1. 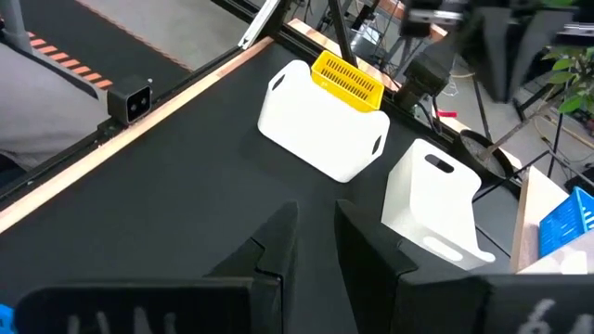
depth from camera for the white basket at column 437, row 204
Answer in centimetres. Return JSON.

{"answer_cm": 44.9}

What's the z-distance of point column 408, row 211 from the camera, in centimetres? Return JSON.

{"answer_cm": 40.9}

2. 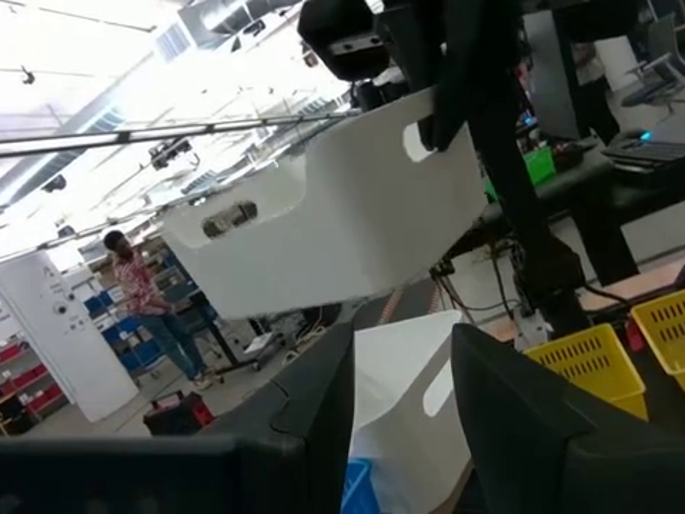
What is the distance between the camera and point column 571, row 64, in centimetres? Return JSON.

{"answer_cm": 79.7}

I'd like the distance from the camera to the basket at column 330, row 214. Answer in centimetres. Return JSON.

{"answer_cm": 21.3}

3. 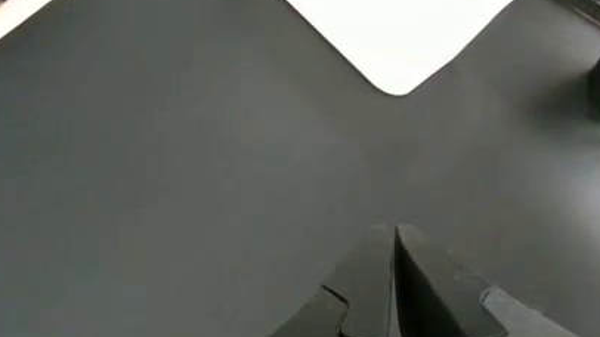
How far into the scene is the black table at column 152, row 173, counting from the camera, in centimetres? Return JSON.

{"answer_cm": 31.2}

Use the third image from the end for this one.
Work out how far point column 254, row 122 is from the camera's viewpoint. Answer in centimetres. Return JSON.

{"answer_cm": 51.1}

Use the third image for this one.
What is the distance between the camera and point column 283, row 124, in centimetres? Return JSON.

{"answer_cm": 36.1}

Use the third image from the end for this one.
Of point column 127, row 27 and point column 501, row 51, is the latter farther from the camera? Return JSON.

{"answer": false}

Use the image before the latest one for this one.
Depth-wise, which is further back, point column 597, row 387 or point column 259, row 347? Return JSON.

{"answer": "point column 259, row 347"}

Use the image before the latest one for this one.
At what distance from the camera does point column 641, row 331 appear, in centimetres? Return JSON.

{"answer_cm": 54.7}

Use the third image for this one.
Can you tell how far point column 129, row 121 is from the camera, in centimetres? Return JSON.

{"answer_cm": 32.6}

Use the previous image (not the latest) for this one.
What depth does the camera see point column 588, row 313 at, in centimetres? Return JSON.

{"answer_cm": 65.0}

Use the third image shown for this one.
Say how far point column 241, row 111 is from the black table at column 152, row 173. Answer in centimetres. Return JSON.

{"answer_cm": 7.9}

